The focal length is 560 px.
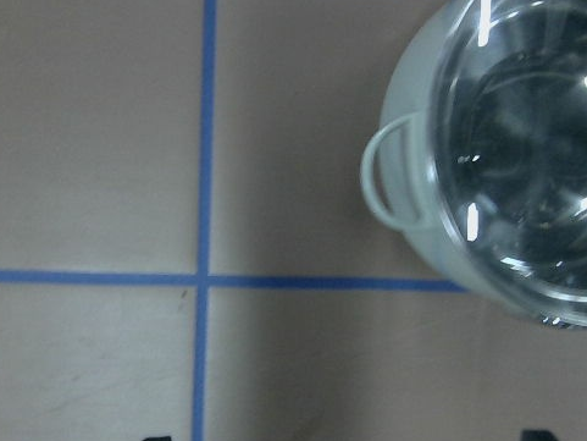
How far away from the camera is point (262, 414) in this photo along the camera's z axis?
0.47 metres

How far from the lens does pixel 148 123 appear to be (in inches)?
17.55

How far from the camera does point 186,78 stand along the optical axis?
44.5cm

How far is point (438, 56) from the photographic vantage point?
0.34 metres

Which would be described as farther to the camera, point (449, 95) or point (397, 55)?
point (397, 55)

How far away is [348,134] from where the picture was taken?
0.46m

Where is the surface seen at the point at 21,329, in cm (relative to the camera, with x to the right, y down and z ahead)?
(-21.8, 8.7, 45.2)

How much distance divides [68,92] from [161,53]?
0.08 m

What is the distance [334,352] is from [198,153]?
0.20 meters

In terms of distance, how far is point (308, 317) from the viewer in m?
0.47

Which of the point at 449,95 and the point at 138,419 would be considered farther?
the point at 138,419

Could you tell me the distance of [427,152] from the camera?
339 millimetres

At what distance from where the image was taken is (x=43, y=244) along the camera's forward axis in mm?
448

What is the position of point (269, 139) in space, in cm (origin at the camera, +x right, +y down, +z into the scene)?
(-1.9, -6.4, 45.3)

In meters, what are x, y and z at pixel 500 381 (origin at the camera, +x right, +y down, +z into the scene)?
(0.180, 0.140, 0.482)

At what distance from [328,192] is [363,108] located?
0.07m

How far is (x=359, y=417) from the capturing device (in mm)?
476

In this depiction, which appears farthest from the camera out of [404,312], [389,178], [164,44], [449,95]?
[404,312]

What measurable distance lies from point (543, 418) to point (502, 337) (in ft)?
0.28

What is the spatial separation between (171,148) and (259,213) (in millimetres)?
86

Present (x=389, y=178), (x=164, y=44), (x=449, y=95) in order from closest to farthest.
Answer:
(x=449, y=95) < (x=389, y=178) < (x=164, y=44)

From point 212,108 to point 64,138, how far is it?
0.12 metres
